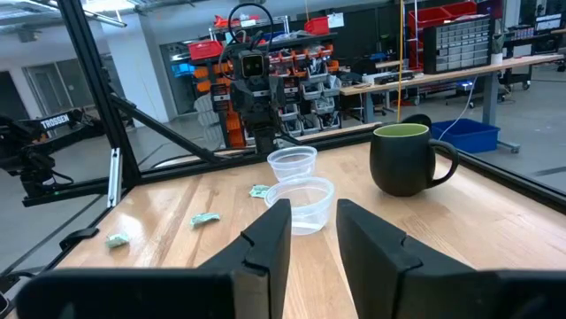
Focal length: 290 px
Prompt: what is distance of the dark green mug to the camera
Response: roughly 43.0 cm

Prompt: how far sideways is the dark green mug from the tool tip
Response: right by 16.5 cm

